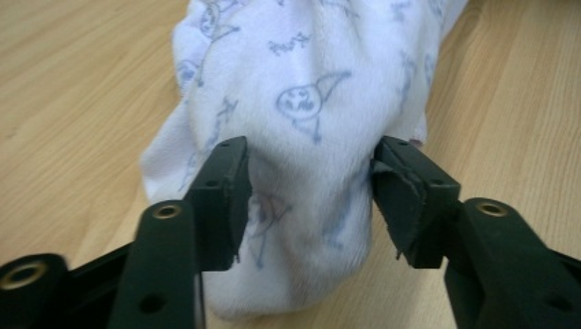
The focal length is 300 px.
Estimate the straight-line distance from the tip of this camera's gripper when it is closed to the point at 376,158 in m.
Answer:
0.022

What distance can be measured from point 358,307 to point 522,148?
0.141 meters

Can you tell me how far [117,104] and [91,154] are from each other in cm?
4.4

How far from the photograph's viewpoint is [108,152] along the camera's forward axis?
0.193 meters

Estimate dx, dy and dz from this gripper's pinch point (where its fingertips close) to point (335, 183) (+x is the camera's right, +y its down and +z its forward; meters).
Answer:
(0.005, 0.004, -0.014)

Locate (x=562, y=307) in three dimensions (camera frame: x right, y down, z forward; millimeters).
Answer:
(44, 23, 49)

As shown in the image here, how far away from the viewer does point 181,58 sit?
191 millimetres

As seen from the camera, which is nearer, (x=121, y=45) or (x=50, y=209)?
(x=50, y=209)

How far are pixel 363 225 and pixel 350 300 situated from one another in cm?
5.5

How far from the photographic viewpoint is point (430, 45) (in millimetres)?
138

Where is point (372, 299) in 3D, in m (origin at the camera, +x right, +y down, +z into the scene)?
(0.038, 0.063, 0.138)

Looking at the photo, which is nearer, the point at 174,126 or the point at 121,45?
the point at 174,126

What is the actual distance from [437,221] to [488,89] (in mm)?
180

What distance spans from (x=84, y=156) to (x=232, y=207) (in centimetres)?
16.5

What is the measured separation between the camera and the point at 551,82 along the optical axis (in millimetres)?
210

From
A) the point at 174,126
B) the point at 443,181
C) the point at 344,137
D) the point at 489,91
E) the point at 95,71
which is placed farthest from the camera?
the point at 95,71

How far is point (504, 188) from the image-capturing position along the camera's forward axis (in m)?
0.166

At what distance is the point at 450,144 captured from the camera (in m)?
0.184

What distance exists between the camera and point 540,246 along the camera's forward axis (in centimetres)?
5.9

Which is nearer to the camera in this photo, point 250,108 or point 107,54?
point 250,108

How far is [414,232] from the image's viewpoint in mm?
79

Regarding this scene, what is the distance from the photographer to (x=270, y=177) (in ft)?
0.343

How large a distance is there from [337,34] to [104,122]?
0.593ft

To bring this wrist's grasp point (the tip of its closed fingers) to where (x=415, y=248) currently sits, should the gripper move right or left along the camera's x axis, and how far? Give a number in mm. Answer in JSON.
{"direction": "right", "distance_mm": 24}

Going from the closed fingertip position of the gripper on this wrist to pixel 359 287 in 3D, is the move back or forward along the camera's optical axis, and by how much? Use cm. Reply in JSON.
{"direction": "forward", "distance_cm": 3.0}

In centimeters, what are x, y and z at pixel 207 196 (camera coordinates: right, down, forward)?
(-2.1, 0.8, 7.6)

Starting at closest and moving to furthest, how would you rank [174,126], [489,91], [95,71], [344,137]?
[344,137], [174,126], [489,91], [95,71]
